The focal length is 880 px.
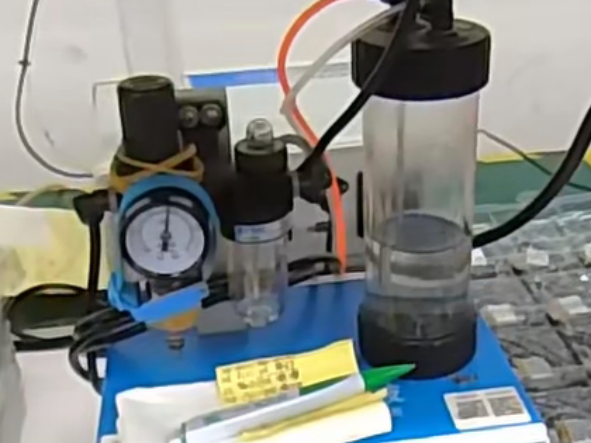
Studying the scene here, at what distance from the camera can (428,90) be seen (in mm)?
405

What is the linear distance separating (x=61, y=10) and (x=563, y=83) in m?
1.560

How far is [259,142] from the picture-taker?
453mm

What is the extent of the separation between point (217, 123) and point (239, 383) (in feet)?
0.454

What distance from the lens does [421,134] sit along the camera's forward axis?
0.463 m

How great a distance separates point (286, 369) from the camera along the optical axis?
47.2cm

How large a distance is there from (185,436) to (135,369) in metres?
0.098

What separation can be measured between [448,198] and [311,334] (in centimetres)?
16.3

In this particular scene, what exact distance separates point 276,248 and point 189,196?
7.7cm

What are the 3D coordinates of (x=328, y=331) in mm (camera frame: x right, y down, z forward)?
(22, 74, 592)

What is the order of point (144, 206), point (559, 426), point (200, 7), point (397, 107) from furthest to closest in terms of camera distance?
1. point (200, 7)
2. point (559, 426)
3. point (397, 107)
4. point (144, 206)

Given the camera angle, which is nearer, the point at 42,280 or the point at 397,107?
the point at 397,107

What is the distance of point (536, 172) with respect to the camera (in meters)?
0.994

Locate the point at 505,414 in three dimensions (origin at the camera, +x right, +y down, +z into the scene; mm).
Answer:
(111, 102, 455)

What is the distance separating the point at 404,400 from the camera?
1.532 ft

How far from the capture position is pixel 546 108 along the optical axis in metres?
2.175

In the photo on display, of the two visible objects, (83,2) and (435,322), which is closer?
(435,322)

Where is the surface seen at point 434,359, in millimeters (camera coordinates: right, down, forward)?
(76, 76, 478)

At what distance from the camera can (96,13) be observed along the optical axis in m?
0.787

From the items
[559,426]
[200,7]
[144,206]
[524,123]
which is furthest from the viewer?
[524,123]

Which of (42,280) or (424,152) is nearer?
(424,152)

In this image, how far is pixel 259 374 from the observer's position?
1.538ft

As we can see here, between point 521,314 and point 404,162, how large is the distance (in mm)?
218
